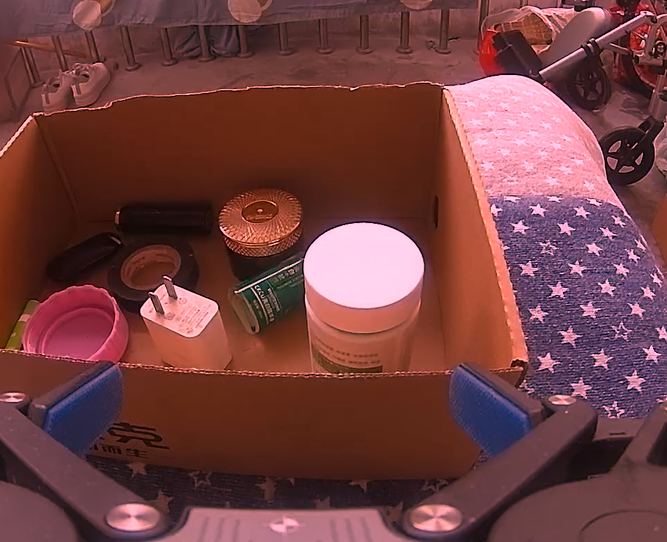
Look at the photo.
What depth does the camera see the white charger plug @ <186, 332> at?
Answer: 28.4 cm.
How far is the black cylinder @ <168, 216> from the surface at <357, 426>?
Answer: 23.3 cm.
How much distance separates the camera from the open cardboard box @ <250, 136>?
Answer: 35.2 cm.
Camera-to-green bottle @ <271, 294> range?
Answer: 32.9 cm.
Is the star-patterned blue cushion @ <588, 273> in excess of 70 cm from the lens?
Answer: Nope.
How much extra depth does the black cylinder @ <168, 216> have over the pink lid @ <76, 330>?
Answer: 6.0 cm.
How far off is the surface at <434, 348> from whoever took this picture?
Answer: 31.4 cm.
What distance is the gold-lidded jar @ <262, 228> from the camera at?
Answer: 34.6 cm.
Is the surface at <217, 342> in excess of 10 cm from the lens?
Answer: Yep.
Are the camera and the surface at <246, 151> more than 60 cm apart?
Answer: Nope.
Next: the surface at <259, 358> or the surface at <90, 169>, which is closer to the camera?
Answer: The surface at <259, 358>.
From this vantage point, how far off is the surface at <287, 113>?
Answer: 34.1 cm.
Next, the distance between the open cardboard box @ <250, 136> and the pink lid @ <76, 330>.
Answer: 18.2 cm.
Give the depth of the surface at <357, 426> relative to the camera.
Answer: 22.6 cm.
